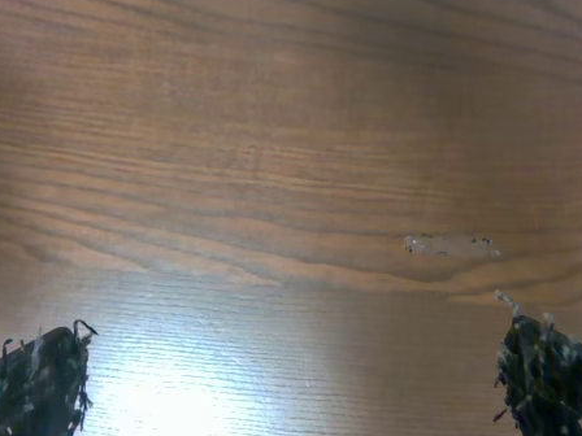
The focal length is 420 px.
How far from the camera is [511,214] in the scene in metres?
0.356

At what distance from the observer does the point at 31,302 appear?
33.6 centimetres

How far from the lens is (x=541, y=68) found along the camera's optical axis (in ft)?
1.160

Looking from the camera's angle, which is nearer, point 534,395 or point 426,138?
point 534,395

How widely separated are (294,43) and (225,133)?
0.093 m

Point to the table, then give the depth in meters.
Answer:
(260, 175), 0.344 meters

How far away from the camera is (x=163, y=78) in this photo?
337 mm

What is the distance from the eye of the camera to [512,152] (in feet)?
1.162

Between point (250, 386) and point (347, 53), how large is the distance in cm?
28.5

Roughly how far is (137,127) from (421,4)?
255 millimetres

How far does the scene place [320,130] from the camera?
346mm

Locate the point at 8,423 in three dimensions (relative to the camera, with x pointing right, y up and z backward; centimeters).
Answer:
(-4.9, -3.6, -7.2)

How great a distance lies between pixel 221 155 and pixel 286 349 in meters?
0.169

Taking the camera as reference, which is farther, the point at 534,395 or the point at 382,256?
the point at 382,256

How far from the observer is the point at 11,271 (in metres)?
0.335

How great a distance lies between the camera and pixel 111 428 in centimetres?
34.3

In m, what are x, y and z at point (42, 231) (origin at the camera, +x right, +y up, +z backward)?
(-0.202, -0.011, -0.335)
